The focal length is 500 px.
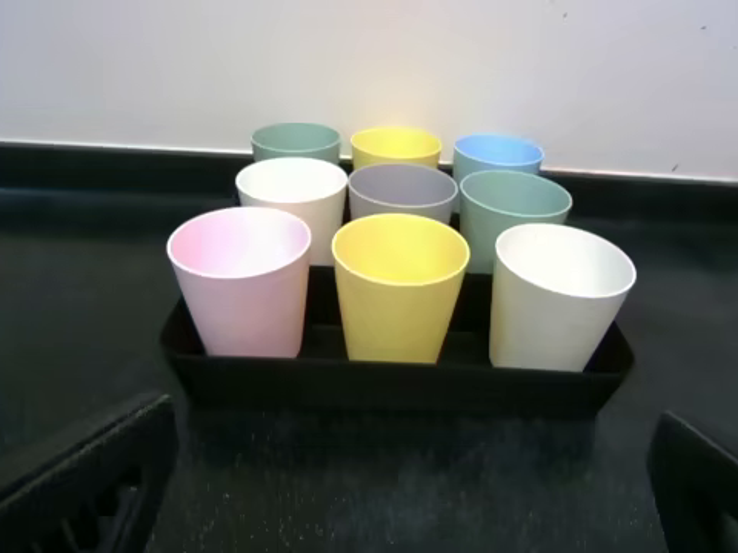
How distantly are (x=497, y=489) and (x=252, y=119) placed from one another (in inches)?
15.87

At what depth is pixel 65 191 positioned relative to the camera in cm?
53.3

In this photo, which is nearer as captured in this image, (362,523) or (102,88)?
(362,523)

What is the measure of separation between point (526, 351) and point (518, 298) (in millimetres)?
34

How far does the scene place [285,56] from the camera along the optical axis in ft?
1.51

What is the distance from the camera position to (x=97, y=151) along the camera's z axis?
0.51 metres

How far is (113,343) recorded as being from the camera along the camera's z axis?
33.6cm

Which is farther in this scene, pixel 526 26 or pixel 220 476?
pixel 526 26

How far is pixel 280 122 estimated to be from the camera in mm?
496

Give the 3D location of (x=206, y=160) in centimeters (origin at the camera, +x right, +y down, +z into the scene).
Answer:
(-16.3, -11.7, 50.9)

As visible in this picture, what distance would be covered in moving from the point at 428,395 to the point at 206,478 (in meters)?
0.12

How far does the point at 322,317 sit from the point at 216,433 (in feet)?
0.36

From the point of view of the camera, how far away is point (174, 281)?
1.307 ft

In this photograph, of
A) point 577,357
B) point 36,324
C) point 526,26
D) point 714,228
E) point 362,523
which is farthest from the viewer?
point 714,228

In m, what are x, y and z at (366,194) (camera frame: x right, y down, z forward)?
(-0.001, -0.063, 0.383)

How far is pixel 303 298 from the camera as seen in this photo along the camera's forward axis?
0.953 ft

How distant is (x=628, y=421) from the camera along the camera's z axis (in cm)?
28.6

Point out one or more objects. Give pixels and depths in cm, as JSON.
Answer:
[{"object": "shallow black tray", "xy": [398, 383], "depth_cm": 27.4}, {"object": "plain white wall", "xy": [398, 62], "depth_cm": 46.0}]
